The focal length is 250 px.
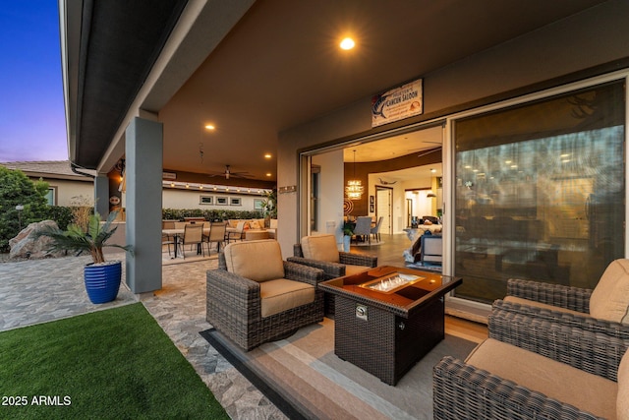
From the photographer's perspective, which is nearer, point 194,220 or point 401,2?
point 401,2

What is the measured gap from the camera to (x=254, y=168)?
32.9 feet

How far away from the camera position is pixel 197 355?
2.00 meters

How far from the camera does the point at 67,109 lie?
449cm

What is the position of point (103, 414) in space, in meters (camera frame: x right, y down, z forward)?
(-1.17, 1.14, 1.39)

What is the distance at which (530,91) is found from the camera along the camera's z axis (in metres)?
2.35

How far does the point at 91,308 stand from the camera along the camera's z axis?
2.99 m

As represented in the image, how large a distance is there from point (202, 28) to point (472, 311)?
3713 mm

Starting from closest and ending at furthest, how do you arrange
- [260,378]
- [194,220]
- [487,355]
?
[487,355] < [260,378] < [194,220]

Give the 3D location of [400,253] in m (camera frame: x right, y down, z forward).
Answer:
(2.47, 1.24, 7.18)

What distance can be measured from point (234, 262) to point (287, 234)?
101 inches

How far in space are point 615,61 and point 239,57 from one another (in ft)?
10.9

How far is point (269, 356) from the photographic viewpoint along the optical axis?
6.57 feet

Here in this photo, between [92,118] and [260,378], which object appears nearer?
[260,378]

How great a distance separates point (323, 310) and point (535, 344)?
175 centimetres

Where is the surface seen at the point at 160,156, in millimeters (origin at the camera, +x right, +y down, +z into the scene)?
(-2174, -750, 3537)

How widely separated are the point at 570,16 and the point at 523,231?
1904mm

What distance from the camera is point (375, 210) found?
11984 mm

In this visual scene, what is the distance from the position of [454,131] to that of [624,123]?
1.25 meters

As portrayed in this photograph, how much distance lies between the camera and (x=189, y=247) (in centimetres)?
866

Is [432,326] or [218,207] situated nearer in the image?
[432,326]

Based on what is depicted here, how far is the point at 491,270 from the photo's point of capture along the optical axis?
265 centimetres

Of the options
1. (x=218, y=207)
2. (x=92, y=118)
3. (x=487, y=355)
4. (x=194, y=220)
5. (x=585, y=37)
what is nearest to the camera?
(x=487, y=355)
